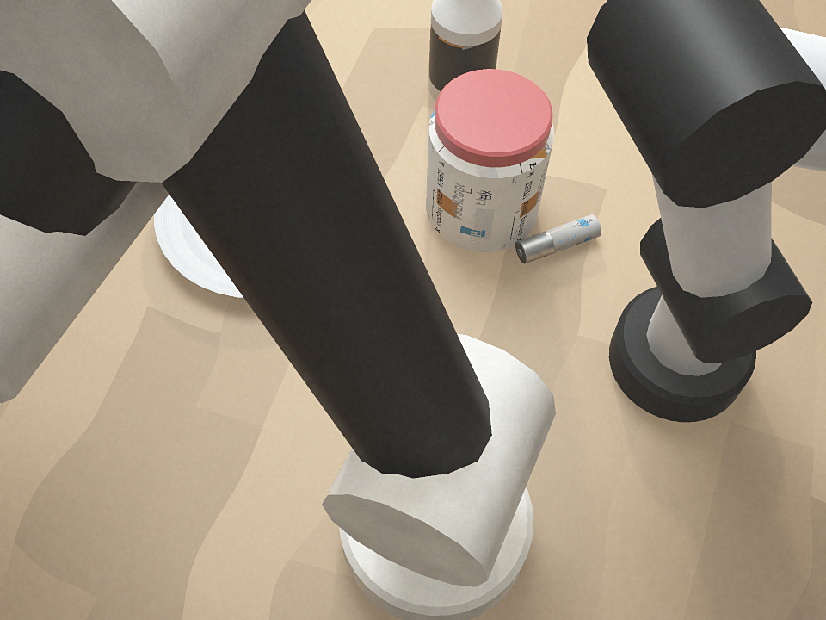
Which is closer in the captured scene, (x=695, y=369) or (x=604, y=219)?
(x=695, y=369)

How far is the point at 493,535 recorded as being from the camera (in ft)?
1.446

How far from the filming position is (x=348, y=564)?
1.822 feet

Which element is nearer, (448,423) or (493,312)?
(448,423)

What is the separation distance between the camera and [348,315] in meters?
0.342

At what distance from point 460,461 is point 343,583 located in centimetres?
18.4

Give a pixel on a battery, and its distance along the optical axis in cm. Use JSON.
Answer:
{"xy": [557, 238], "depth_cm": 69.0}

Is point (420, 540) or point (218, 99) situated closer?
point (218, 99)

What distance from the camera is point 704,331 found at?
52.6 centimetres

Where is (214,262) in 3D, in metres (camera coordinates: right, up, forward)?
(-0.149, 0.036, 0.684)

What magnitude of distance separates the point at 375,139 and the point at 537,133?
18.7 centimetres

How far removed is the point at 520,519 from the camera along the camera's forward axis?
55.8 centimetres

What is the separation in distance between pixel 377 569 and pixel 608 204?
351mm

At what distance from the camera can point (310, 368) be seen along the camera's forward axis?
371 millimetres

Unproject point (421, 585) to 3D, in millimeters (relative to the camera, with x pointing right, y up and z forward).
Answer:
(5, -162, 536)

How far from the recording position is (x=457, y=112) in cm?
62.5

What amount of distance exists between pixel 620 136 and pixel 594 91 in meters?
0.054

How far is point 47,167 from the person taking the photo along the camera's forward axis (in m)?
0.273
